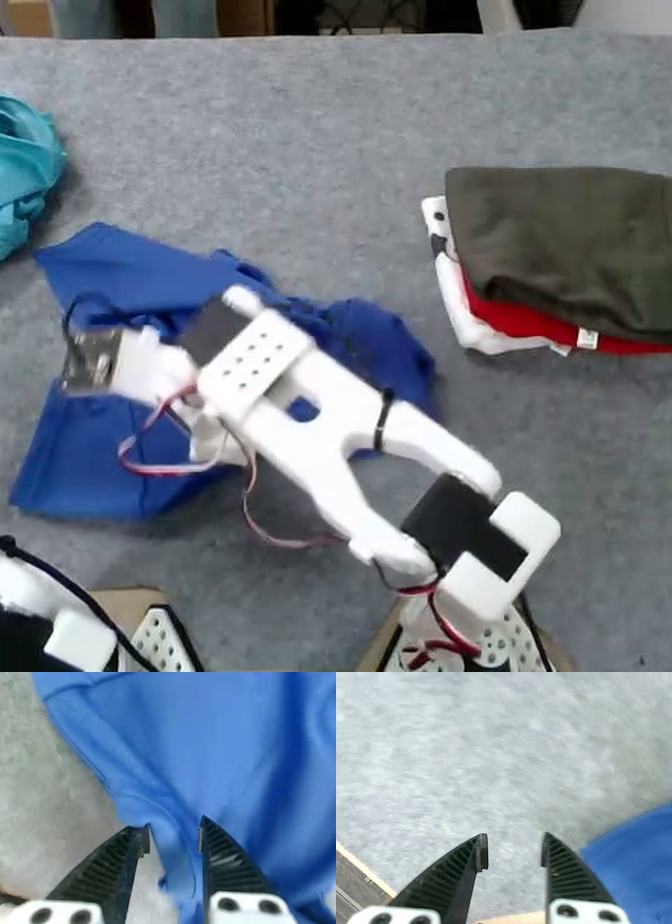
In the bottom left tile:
What's the z-distance of pixel <20, 717> from the camera?
Pixel <20, 717> lies at roughly 13.9 cm from the camera.
What's the camera's distance to pixel <181, 786>?
From the look of it, pixel <181, 786> is 15.2 cm from the camera.
Distance of the blue shirt seen at <210, 749> from the lens?
The camera depth at the blue shirt seen at <210, 749> is 14.5 cm.
Which is at a greater distance from the camera, pixel <76, 917> or pixel <327, 820>?
Measured from the camera, the farther of pixel <76, 917> and pixel <327, 820> is pixel <327, 820>.
Quick check: how far is the blue shirt seen at <210, 749> from pixel <20, 717>?
The real-world distance between the blue shirt seen at <210, 749> and pixel <20, 717> is approximately 11.2 cm.
